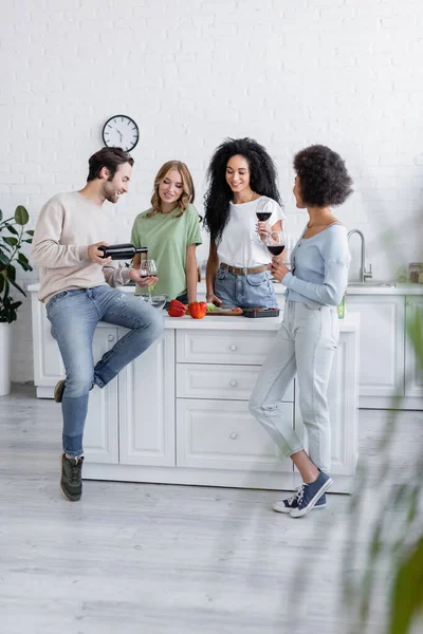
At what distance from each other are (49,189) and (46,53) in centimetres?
98

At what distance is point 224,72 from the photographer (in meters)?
5.52

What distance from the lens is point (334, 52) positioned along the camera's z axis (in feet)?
17.6

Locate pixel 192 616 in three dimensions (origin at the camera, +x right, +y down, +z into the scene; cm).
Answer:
(-6, 91, 240)

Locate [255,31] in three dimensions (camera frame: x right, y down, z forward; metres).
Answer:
(0.30, -1.96, 5.45)

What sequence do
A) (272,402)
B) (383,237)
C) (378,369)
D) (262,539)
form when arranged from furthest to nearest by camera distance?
(378,369) → (272,402) → (262,539) → (383,237)

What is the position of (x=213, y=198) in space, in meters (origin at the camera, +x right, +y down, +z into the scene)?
(0.01, -0.58, 3.87)

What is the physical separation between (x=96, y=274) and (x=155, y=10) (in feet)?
9.50

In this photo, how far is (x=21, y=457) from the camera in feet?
13.5

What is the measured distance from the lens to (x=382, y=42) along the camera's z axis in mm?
5309

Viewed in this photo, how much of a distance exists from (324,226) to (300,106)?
2.60m

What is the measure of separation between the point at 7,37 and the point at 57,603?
4514mm

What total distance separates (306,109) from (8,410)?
111 inches

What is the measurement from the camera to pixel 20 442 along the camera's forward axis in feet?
14.4

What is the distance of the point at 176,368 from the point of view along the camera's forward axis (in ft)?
11.6

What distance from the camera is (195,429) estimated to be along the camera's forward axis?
3.53 metres

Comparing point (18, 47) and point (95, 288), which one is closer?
point (95, 288)

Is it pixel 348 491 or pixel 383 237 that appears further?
pixel 348 491

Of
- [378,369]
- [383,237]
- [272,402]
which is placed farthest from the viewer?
[378,369]

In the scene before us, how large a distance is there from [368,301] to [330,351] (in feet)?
6.54

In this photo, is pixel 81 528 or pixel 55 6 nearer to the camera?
pixel 81 528

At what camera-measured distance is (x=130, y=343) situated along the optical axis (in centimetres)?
342

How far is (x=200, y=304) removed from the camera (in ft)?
11.4
